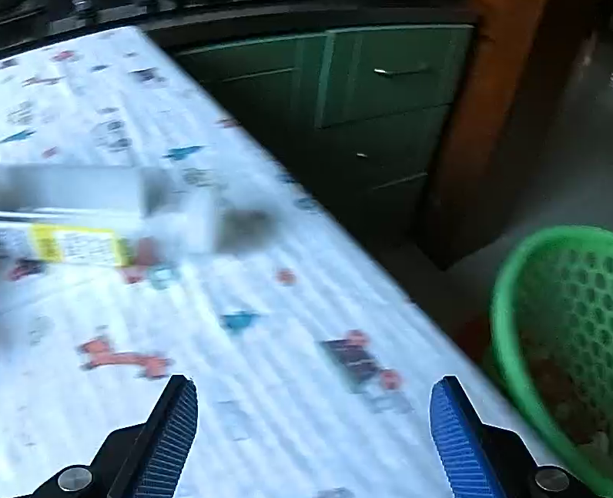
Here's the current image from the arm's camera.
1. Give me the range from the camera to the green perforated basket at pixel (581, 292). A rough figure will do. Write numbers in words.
Forty-two centimetres
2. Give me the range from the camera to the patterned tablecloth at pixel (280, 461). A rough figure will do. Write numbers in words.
Twenty centimetres
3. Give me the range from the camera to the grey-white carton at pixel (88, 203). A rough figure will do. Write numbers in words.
Thirty centimetres
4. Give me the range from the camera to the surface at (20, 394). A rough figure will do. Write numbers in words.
Twenty-one centimetres
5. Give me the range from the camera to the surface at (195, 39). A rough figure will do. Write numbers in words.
Sixty-six centimetres
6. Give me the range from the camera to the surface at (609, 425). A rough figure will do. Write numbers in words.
Forty-three centimetres
